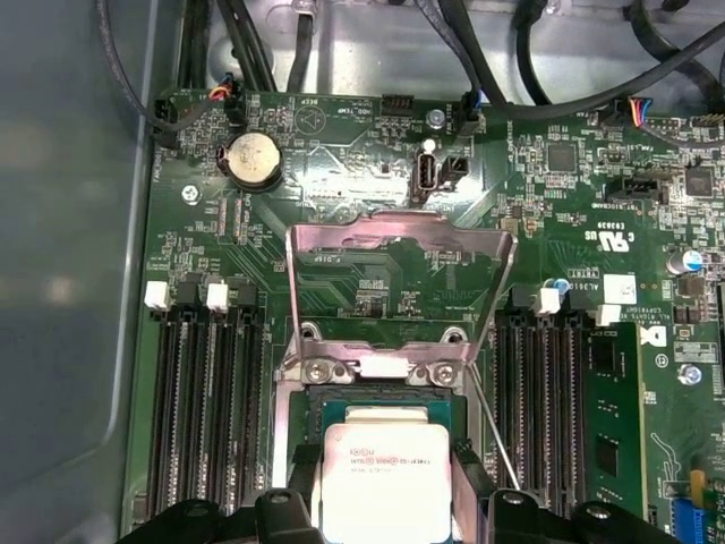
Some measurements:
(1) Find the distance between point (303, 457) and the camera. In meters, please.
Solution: about 0.139 meters
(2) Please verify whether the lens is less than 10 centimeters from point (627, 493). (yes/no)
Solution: no
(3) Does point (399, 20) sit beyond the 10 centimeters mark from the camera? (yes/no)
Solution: yes
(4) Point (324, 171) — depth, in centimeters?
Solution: about 17.7 centimeters
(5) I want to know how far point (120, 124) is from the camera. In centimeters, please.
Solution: about 15.4 centimeters
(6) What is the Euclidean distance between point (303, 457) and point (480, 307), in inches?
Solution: about 3.3 inches
